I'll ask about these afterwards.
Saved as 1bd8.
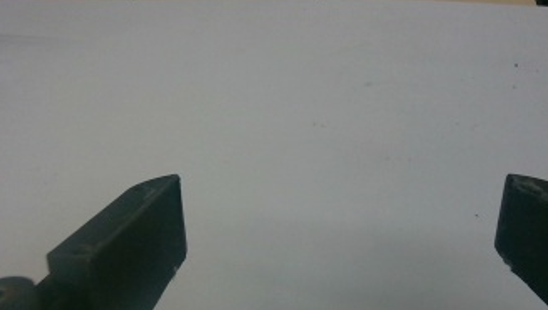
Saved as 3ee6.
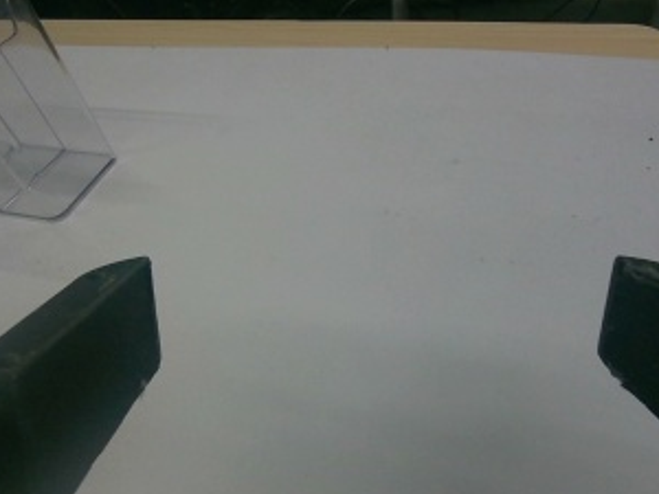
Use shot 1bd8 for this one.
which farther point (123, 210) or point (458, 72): point (458, 72)
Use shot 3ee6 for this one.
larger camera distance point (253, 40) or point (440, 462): point (253, 40)
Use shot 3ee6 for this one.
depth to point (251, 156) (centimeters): 27.8
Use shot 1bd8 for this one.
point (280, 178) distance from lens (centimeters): 20.5
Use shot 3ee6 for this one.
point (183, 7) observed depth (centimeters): 149.4
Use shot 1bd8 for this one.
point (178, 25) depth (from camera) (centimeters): 34.5
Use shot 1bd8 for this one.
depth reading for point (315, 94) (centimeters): 24.8
